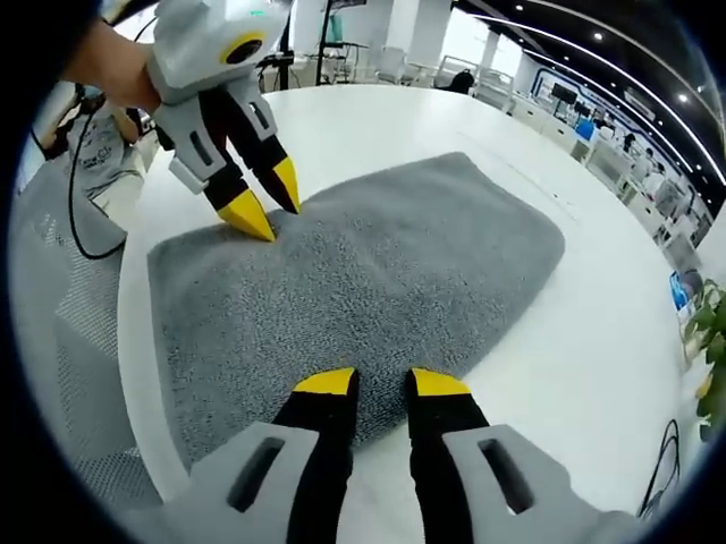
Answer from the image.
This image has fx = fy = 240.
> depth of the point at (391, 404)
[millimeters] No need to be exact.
113 mm
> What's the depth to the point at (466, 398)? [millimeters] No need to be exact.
80 mm
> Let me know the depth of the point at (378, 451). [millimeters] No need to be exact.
102 mm
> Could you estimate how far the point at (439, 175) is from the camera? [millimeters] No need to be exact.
262 mm
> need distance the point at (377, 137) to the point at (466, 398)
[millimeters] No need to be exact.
355 mm
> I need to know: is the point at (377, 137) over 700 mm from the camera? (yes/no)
no
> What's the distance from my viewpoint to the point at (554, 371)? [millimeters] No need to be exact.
137 mm
